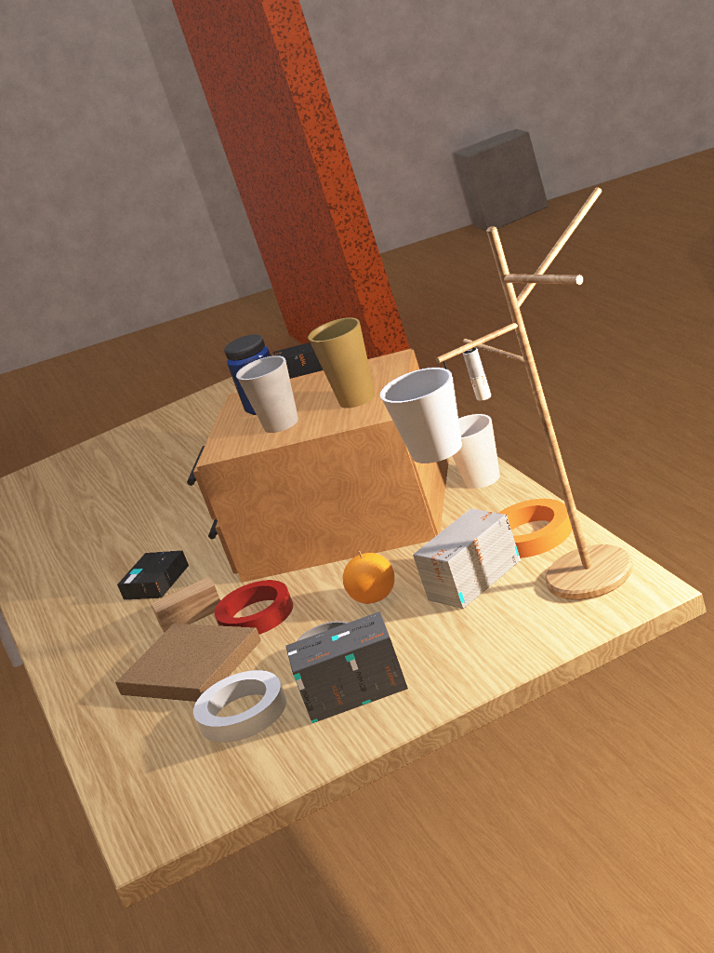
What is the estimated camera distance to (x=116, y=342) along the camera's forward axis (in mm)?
5521

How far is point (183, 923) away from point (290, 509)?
81.6 cm

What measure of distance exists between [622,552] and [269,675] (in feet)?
1.528

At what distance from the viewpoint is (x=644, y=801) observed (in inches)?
99.25

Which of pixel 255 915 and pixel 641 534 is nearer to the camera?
pixel 255 915

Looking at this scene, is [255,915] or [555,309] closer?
[255,915]

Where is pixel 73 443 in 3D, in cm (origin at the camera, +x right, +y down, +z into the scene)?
(-84.5, -9.9, 475.8)

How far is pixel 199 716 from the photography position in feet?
6.346

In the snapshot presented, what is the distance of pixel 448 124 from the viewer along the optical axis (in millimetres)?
5320

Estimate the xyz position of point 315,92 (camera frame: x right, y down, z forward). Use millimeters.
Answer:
(-101, -937, 3892)

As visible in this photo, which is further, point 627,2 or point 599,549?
point 627,2

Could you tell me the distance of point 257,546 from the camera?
223.7cm

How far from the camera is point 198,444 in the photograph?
2.785 m

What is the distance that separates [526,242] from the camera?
201.48 inches

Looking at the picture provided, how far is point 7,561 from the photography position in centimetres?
258.7

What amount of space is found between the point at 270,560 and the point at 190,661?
0.773ft

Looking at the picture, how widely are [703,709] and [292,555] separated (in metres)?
0.856
